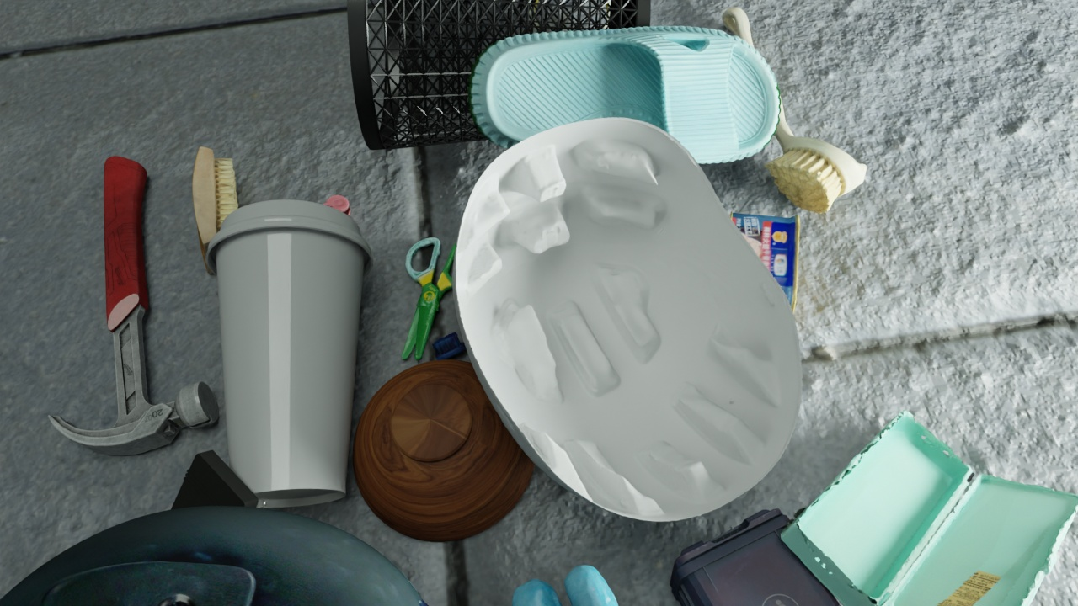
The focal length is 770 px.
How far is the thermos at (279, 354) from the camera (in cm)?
61.1
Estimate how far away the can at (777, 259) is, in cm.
65.5
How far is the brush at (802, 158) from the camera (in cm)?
74.9
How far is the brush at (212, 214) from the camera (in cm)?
72.7
